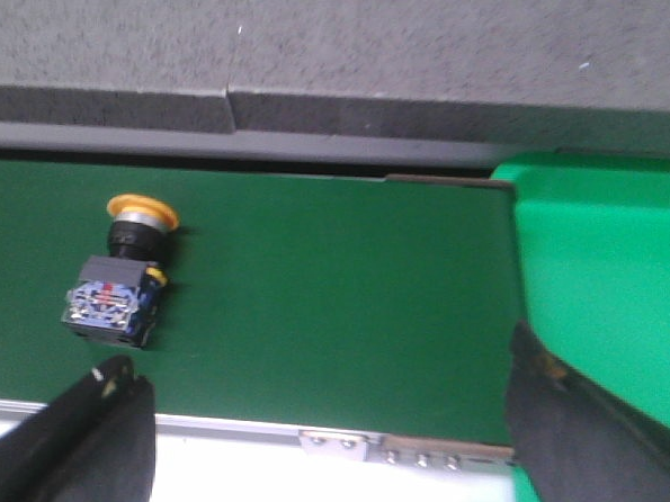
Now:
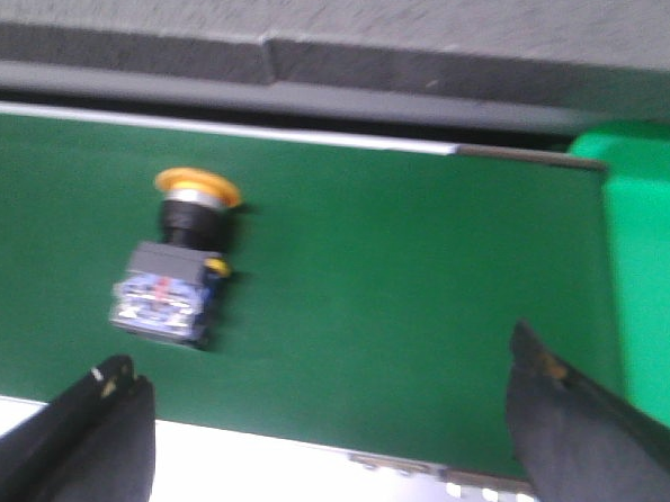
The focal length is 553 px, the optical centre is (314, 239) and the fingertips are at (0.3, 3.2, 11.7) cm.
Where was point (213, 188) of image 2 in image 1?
[156, 211]
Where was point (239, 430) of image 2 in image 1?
[177, 413]
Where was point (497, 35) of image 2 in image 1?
[416, 83]
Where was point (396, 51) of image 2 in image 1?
[336, 98]
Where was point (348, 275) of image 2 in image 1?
[280, 282]
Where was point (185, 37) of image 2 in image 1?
[159, 93]
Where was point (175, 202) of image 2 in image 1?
[122, 222]
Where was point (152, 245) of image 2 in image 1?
[100, 258]
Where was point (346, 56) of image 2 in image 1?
[295, 105]
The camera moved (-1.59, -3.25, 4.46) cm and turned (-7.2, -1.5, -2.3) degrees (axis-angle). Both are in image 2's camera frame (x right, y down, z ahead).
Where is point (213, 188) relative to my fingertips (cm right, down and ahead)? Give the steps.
Match in image 1: (156, 211)
Lens distortion: small
With the camera's turn undone = (156, 211) rotated by (7.2, 1.5, 2.3) degrees = (172, 135)
Shift in y = 135 - 188 = -53 px
Pixels from centre = 135 - 239 = -104 px
Depth = (focal length * move down - pixels from centre * move ahead) / shift = (553 * (-3.25) - (-104) * 4.46) / (-53) = (-1797.25 - (-463.84)) / (-53) = -1333.41 / (-53) = 25.2 cm
Right of the camera = (x - centre x) * depth / focal length = (213 - 314) * 25.2 / 553 = -4.6 cm
Down from the camera = (y - centre y) * depth / focal length = (188 - 239) * 25.2 / 553 = -2.3 cm
From the fingertips = (right, down, depth) - fingertips = (-4.6, -2.3, 25.2) - (0.3, 3.2, 11.7) = (-4.9, -5.5, 13.5) cm
If I closed now, would that point be between the fingertips? no
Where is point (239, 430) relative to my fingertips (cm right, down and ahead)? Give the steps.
Match in image 1: (177, 413)
Lens distortion: small
With the camera's turn undone = (177, 413) rotated by (7.2, 1.5, 2.3) degrees = (191, 333)
Shift in y = 333 - 430 = -97 px
Pixels from centre = 333 - 239 = 94 px
Depth = (focal length * move down - pixels from centre * move ahead) / shift = (553 * (-3.25) - 94 * 4.46) / (-97) = (-1797.25 - 419.24) / (-97) = -2216.49 / (-97) = 22.9 cm
Right of the camera = (x - centre x) * depth / focal length = (239 - 314) * 22.9 / 553 = -3.1 cm
Down from the camera = (y - centre y) * depth / focal length = (430 - 239) * 22.9 / 553 = 7.9 cm
From the fingertips = (right, down, depth) - fingertips = (-3.1, 7.9, 22.9) - (0.3, 3.2, 11.7) = (-3.4, 4.7, 11.2) cm
If I closed now, would that point be between the fingertips? no
